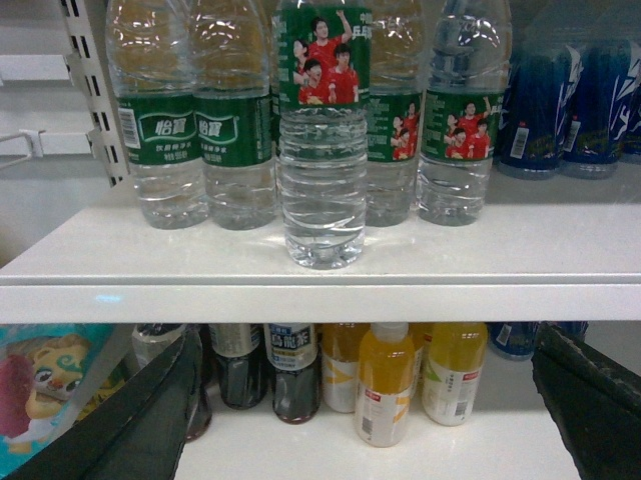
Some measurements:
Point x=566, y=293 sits 0.29 metres from the camera.
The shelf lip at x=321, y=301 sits 0.29 metres from the camera.
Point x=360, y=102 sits 0.25 metres from the camera.
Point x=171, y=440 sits 0.08 metres from the camera.
